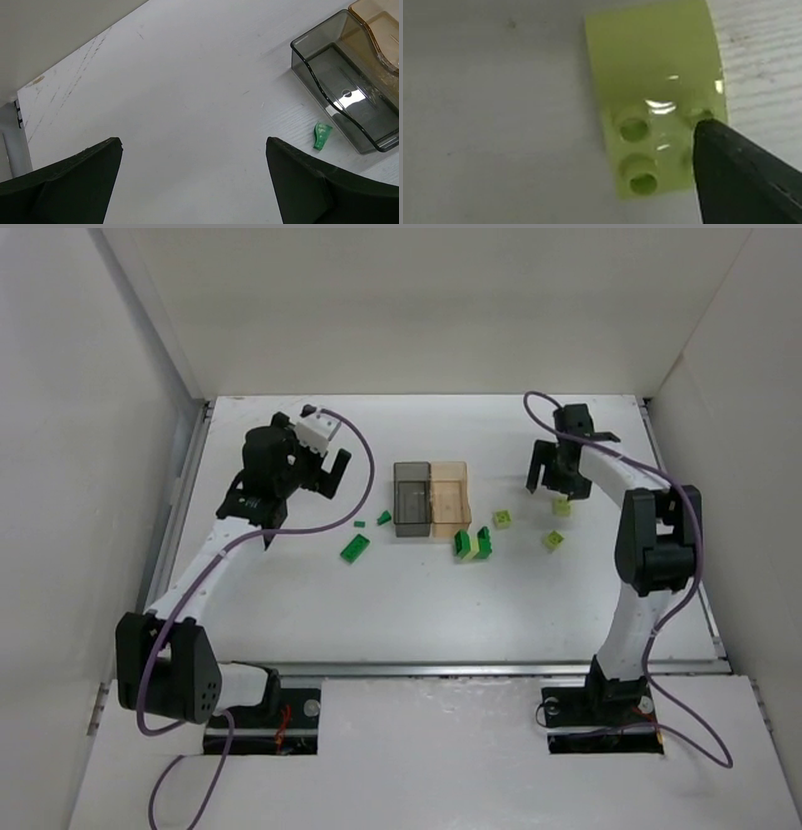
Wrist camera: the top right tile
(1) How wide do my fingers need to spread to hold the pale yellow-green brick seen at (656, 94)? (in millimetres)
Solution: 32mm
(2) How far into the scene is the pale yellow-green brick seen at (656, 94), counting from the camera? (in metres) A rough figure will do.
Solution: 0.16m
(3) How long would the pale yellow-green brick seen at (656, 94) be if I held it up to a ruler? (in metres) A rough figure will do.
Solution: 0.05m
